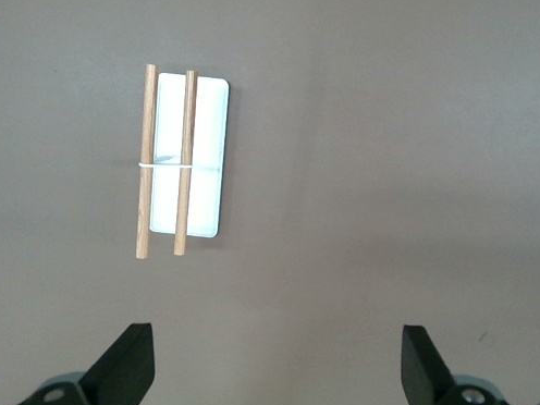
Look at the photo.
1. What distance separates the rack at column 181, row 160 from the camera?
0.559 m
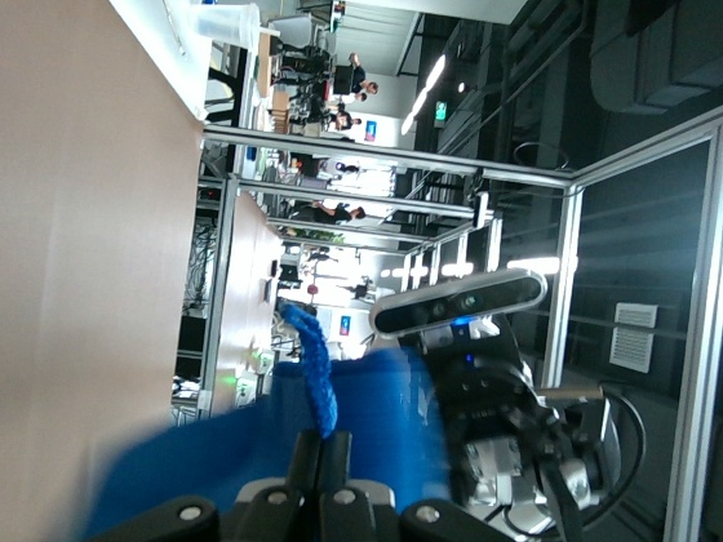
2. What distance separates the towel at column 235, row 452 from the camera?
0.179 m
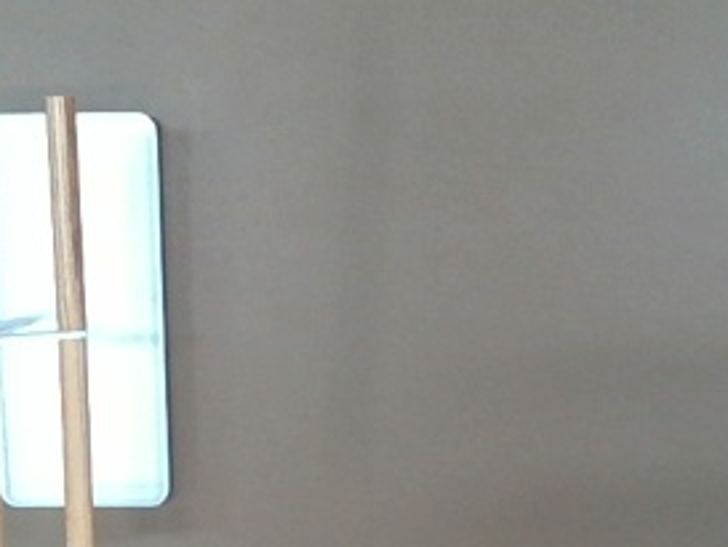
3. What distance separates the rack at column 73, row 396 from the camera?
0.543 m
